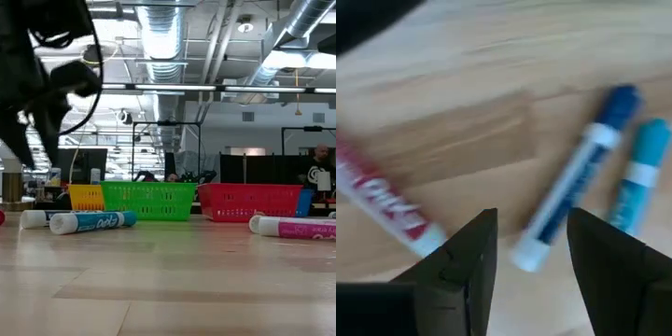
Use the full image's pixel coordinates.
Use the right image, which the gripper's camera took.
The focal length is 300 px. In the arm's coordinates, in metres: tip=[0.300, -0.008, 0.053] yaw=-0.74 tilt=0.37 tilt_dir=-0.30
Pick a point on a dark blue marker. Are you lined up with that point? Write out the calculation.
Dark blue marker: at (575, 177)
Where the gripper would land: (486, 182)
Offset right in the picture ~ 0.048 m
Offset up in the picture ~ 0.003 m
Picture right, in the arm's axes = (cos(yaw), sin(yaw)) = (cos(-0.74), sin(-0.74)) = (0.738, -0.674)
Picture up, in the arm's axes = (-sin(yaw), cos(yaw)) = (0.674, 0.738)
Move = offset right * picture right + offset up * picture up = 0.048 * (0.738, -0.674) + 0.003 * (0.674, 0.738) = (0.037, -0.030) m
Goal = tip + move = (0.300, -0.008) + (0.037, -0.030) = (0.337, -0.038) m
Distance to move = sqrt(0.037**2 + (-0.030)**2) = 0.048 m
Lined up (within 0.02 m)? 0.048 >= 0.02, so no
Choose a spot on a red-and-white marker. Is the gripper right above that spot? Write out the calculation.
Red-and-white marker: at (357, 182)
Where the gripper would land: (486, 182)
Offset right in the picture ~ -0.065 m
Offset up in the picture ~ 0.009 m
Picture right, in the arm's axes = (cos(yaw), sin(yaw)) = (cos(-0.74), sin(-0.74)) = (0.738, -0.674)
Picture up, in the arm's axes = (-sin(yaw), cos(yaw)) = (0.674, 0.738)
Move = offset right * picture right + offset up * picture up = -0.065 * (0.738, -0.674) + 0.009 * (0.674, 0.738) = (-0.042, 0.050) m
Goal = tip + move = (0.300, -0.008) + (-0.042, 0.050) = (0.258, 0.042) m
Distance to move = sqrt((-0.042)**2 + 0.050**2) = 0.065 m
Lined up (within 0.02 m)? 0.065 >= 0.02, so no
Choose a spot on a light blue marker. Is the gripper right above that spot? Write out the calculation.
Light blue marker: at (636, 173)
Where the gripper would land: (486, 182)
Offset right in the picture ~ 0.093 m
Offset up in the picture ~ 0.002 m
Picture right, in the arm's axes = (cos(yaw), sin(yaw)) = (cos(-0.74), sin(-0.74)) = (0.738, -0.674)
Picture up, in the arm's axes = (-sin(yaw), cos(yaw)) = (0.674, 0.738)
Move = offset right * picture right + offset up * picture up = 0.093 * (0.738, -0.674) + 0.002 * (0.674, 0.738) = (0.070, -0.061) m
Goal = tip + move = (0.300, -0.008) + (0.070, -0.061) = (0.370, -0.069) m
Distance to move = sqrt(0.070**2 + (-0.061)**2) = 0.093 m
Lined up (within 0.02 m)? 0.093 >= 0.02, so no
